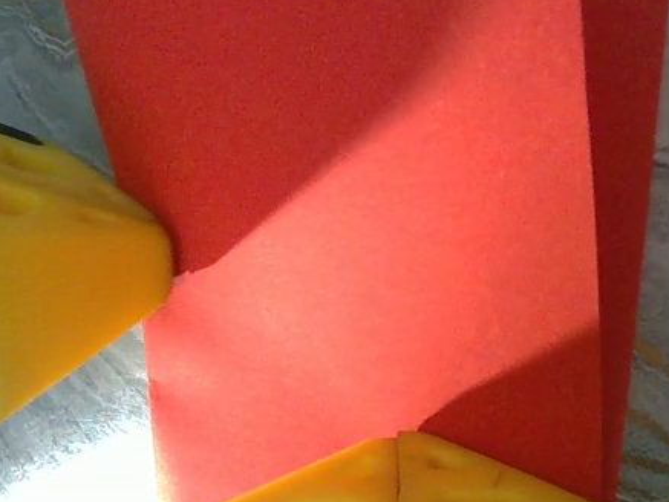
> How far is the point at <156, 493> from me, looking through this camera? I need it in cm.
14.7 cm from the camera.
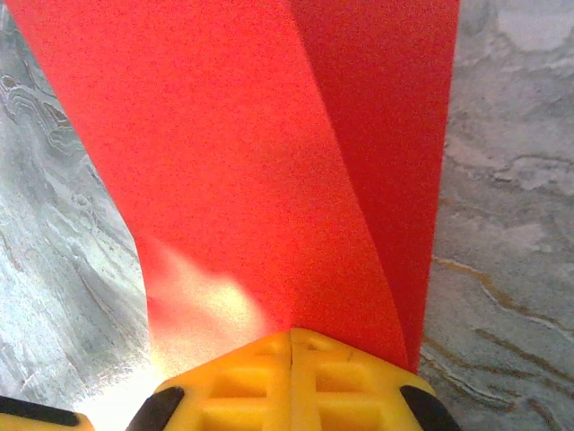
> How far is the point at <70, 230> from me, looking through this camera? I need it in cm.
16.4 cm from the camera.
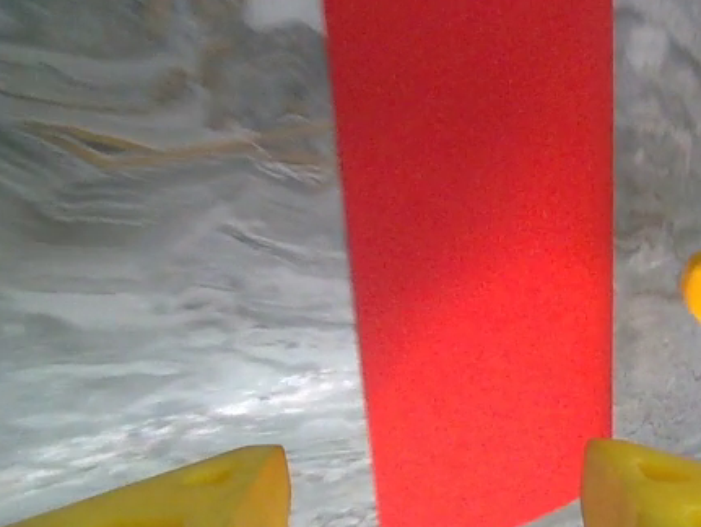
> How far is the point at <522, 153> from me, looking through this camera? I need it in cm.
18.9 cm from the camera.
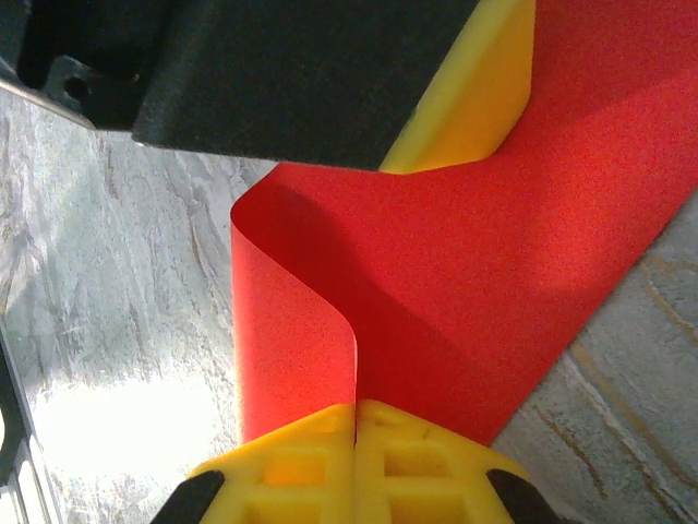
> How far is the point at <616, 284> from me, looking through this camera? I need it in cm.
7.7 cm from the camera.
